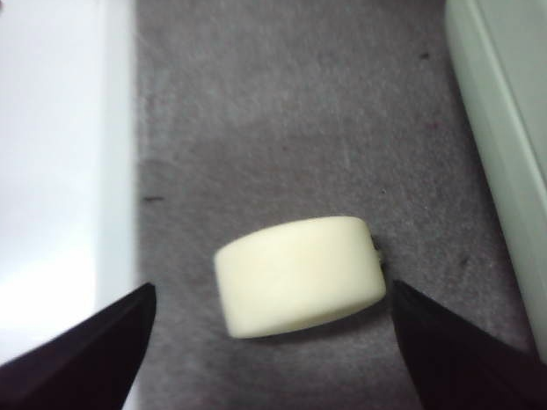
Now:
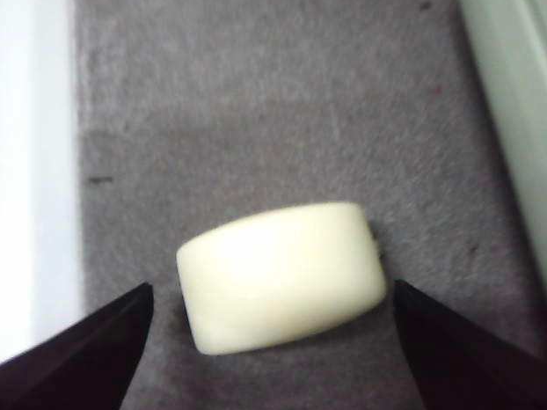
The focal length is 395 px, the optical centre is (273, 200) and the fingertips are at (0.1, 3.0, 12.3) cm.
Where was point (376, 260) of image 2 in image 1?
[377, 266]
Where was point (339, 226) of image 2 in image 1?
[343, 236]
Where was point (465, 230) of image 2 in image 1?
[457, 245]
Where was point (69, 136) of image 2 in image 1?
[129, 164]
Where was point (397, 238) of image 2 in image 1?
[398, 250]
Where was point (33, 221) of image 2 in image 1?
[99, 231]
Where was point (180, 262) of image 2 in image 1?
[215, 266]
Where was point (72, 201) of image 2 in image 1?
[129, 215]
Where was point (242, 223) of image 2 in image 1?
[262, 233]
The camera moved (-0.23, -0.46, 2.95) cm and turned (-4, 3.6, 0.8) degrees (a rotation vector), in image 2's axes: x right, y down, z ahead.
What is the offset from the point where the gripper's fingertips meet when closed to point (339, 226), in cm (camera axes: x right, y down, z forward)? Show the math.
In image 1: (343, 236)
Lens distortion: small
With the camera's turn undone = (343, 236) rotated by (4, -3.6, -0.8) degrees = (318, 207)
Disparity in x = 318 - 339 = -21 px
Pixels from centre = 318 - 273 = 45 px
Depth = (focal length * move right - pixels from centre * move ahead) / disparity = (395 * (-0.23) - 45 * 2.95) / (-21) = (-90.85 - 132.75) / (-21) = -223.6 / (-21) = 10.6 cm
Right of the camera = (x - centre x) * depth / focal length = (339 - 273) * 10.6 / 395 = 1.8 cm
Down from the camera = (y - centre y) * depth / focal length = (226 - 200) * 10.6 / 395 = 0.7 cm
From the fingertips = (right, down, depth) - fingertips = (1.8, 0.7, 10.6) - (0.1, 3.0, 12.3) = (1.7, -2.3, -1.7) cm
If I closed now, would that point be between the fingertips? no
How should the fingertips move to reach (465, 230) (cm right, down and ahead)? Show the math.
In image 1: (457, 245)
Lens distortion: small
With the camera's turn undone = (457, 245) rotated by (4, -3.6, -0.8) degrees = (427, 214)
Disparity in x = 427 - 465 = -38 px
Pixels from centre = 427 - 273 = 154 px
Depth = (focal length * move right - pixels from centre * move ahead) / disparity = (395 * (-0.23) - 154 * 2.95) / (-38) = (-90.85 - 454.3) / (-38) = -545.15 / (-38) = 14.3 cm
Right of the camera = (x - centre x) * depth / focal length = (465 - 273) * 14.3 / 395 = 7.0 cm
Down from the camera = (y - centre y) * depth / focal length = (230 - 200) * 14.3 / 395 = 1.1 cm
From the fingertips = (right, down, depth) - fingertips = (7.0, 1.1, 14.3) - (0.1, 3.0, 12.3) = (6.9, -1.9, 2.0) cm
If I closed now, would that point be between the fingertips? no
